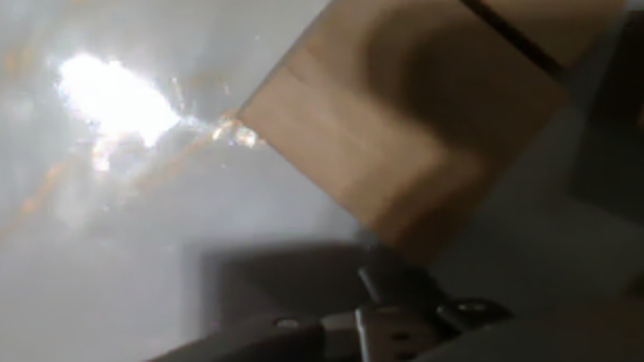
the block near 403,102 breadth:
0.049m.
